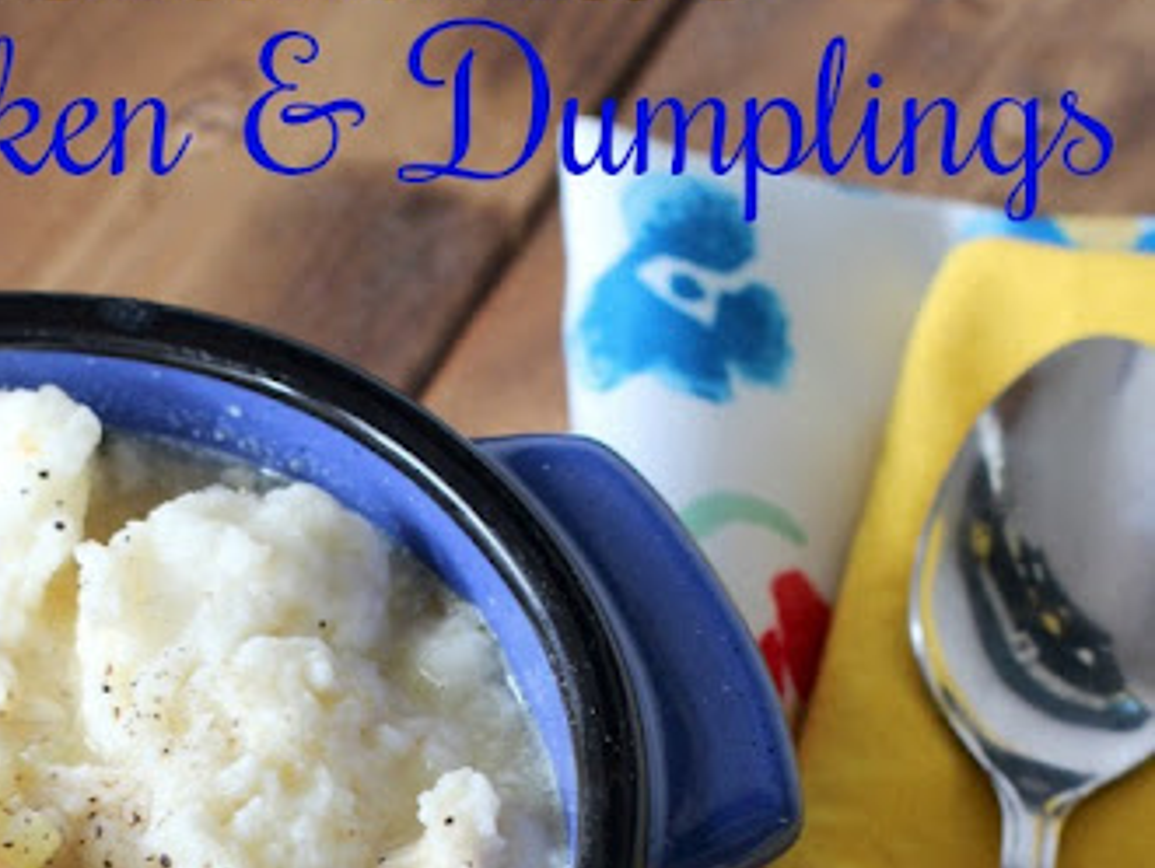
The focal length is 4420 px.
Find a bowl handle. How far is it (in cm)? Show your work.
Pixel: (673, 666)
Opposite edges: (575, 435), (754, 866)
Apparent size = sqrt((754 - 575)^2 + (866 - 435)^2) = 467 px
True size: about 5.5 cm
Depth = focal length * true size / apparent size = 4420 * 5.5 / 467 = 52.1 cm
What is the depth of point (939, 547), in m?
0.598
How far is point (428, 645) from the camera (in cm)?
53.9
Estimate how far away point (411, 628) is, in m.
0.543
